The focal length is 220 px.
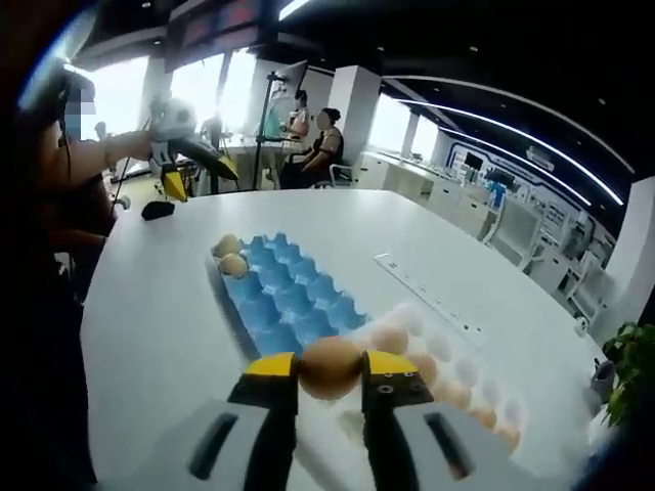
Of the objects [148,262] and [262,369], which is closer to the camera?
[262,369]

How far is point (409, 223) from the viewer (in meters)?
0.703

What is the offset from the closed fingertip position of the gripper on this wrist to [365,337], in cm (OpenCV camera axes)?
(3.0, 4.4, 10.3)

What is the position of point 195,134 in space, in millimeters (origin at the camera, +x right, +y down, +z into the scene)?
(-237, -207, 283)

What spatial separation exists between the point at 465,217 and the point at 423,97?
167.54 inches

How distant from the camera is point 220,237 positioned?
0.398 m

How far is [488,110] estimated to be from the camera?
2.963 metres

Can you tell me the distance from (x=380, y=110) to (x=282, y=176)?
13.792 feet

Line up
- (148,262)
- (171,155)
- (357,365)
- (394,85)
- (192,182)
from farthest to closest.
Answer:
(394,85), (192,182), (148,262), (171,155), (357,365)

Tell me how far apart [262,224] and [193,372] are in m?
0.366

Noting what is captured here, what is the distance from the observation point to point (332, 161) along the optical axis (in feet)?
6.350

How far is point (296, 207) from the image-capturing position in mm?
610

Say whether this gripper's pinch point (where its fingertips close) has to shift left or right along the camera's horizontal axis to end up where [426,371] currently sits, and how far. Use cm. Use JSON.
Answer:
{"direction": "right", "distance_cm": 9.1}

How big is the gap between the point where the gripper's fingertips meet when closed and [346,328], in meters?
0.121

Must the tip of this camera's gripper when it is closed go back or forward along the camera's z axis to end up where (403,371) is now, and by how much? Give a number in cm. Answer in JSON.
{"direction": "back", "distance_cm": 4.9}

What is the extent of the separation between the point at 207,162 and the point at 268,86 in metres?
1.681

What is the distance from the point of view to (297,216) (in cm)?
55.3

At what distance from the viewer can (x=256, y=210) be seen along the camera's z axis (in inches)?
21.31

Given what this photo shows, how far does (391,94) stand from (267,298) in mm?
6322

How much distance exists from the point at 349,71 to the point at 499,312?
4668 mm

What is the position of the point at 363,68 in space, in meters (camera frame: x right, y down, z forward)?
(0.668, -3.641, 3.060)

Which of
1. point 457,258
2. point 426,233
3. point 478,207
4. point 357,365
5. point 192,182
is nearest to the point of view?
point 357,365

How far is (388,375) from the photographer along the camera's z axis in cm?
7.7

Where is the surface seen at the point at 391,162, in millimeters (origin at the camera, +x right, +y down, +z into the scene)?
(941, -1371, 3004)

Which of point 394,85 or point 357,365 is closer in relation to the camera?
point 357,365

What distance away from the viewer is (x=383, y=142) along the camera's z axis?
5.203 m

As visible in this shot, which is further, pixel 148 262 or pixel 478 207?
pixel 478 207
